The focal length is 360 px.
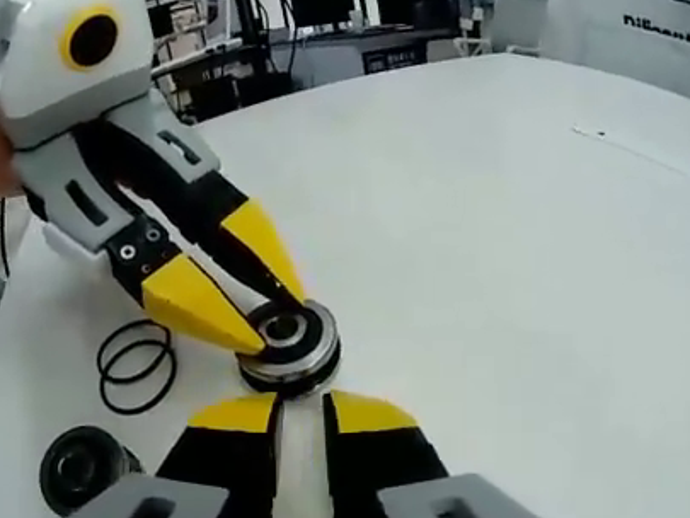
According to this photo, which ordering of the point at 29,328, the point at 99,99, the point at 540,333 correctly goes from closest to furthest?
the point at 99,99 → the point at 540,333 → the point at 29,328

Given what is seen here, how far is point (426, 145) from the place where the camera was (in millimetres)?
326

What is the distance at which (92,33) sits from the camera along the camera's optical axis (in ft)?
0.262

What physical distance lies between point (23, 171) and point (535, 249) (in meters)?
0.255

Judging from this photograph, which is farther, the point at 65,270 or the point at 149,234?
the point at 65,270

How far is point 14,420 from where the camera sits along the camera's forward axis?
11.3cm

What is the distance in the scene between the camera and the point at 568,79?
1.851 ft

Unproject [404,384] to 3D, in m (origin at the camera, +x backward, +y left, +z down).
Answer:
(-0.136, -0.024, 0.049)

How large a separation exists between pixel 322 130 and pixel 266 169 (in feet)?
0.367

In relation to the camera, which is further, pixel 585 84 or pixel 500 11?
pixel 500 11

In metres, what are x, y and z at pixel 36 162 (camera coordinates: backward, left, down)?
(-0.100, 0.120, -0.036)

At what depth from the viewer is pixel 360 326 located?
6.40 inches

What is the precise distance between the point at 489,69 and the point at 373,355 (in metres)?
0.739

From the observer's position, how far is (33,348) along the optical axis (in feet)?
0.510

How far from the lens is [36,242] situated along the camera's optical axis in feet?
0.877

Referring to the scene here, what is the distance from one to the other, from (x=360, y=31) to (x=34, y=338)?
2382 millimetres

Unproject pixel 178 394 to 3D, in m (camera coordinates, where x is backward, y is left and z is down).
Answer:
(-0.137, 0.070, 0.061)

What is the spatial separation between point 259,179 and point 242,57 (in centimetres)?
49.4

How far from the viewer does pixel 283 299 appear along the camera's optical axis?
14.7 cm

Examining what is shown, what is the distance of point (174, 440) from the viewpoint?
0.119 m

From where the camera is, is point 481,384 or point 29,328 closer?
point 481,384

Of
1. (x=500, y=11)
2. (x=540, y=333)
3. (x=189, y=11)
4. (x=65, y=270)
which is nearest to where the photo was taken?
(x=540, y=333)
